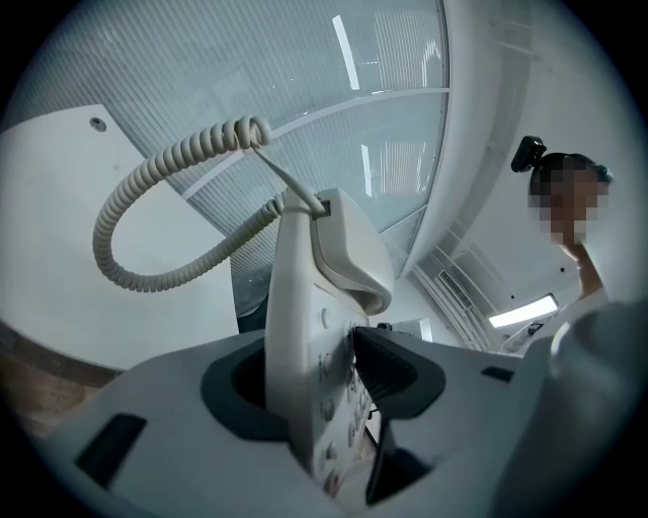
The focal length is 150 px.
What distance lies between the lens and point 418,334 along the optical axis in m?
0.20

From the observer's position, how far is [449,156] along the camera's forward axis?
3.017ft

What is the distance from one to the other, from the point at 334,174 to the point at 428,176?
0.92 metres

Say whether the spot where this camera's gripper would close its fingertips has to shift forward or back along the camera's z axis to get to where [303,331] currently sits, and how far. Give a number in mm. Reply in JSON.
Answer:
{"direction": "back", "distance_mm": 55}

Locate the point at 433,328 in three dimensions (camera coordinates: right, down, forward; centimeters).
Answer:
(222.0, 144.1, 255.5)

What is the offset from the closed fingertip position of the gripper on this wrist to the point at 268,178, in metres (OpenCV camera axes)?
(-0.253, -0.403, 0.498)

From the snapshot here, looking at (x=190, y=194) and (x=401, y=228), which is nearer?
(x=190, y=194)

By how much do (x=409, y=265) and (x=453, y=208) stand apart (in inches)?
50.44

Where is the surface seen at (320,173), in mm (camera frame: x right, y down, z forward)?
(-20, -417, 699)

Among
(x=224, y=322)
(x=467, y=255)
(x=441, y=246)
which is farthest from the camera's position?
(x=441, y=246)

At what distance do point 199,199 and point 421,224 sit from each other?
1.96 meters

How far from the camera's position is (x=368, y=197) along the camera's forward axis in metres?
0.96

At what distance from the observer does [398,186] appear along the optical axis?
997 millimetres

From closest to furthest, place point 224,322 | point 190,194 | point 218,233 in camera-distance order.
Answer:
point 224,322 → point 190,194 → point 218,233

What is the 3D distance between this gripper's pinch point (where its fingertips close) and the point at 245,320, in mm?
885

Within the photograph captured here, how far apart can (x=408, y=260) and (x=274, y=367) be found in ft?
8.96

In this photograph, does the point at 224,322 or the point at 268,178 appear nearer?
the point at 224,322

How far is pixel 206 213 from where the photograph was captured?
568mm

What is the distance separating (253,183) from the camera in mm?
591

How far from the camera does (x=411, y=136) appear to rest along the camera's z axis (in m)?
0.71

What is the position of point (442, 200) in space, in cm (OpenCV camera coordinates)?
(134.2, -64.6, 142.1)

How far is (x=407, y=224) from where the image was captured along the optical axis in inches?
57.47

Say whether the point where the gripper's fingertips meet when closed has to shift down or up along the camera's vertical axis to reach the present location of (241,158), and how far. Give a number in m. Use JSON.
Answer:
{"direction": "up", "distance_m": 0.441}

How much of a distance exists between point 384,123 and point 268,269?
44.71 inches

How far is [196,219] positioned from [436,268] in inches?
145.61

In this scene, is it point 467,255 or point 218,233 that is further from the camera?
point 467,255

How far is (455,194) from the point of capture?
1.46 m
